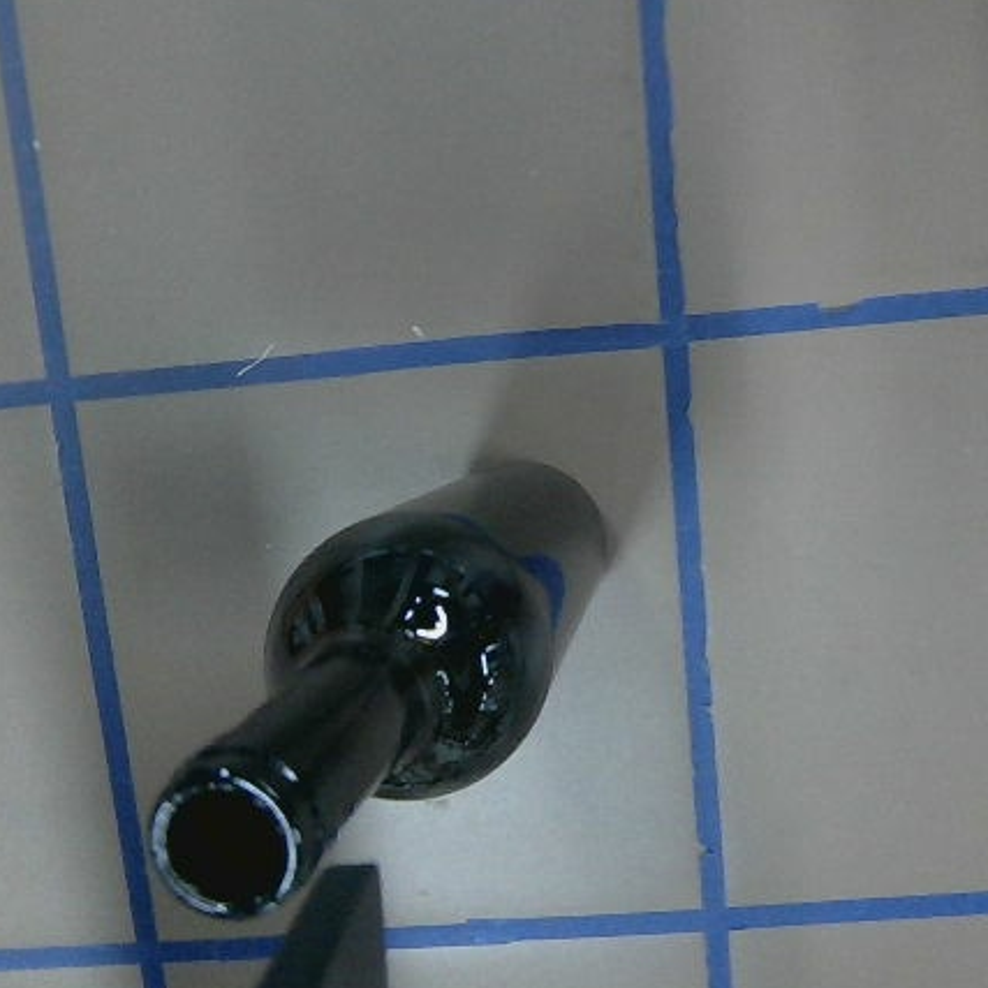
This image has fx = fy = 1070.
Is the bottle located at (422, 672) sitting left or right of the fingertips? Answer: left
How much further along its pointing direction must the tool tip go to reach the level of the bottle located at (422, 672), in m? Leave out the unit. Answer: 0.064
